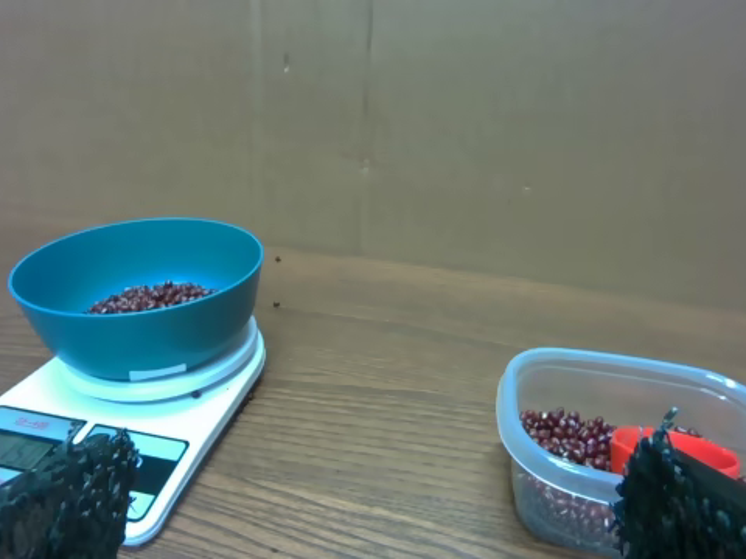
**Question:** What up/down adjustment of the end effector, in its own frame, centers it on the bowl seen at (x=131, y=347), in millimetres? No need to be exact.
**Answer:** 96 mm down

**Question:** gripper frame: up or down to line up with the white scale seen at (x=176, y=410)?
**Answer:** down

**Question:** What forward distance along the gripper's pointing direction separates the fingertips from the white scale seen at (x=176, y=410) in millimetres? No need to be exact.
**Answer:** 196 mm

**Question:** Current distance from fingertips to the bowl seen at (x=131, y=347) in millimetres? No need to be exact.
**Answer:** 263 mm

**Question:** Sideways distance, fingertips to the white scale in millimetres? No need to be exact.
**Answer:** 140 mm to the left

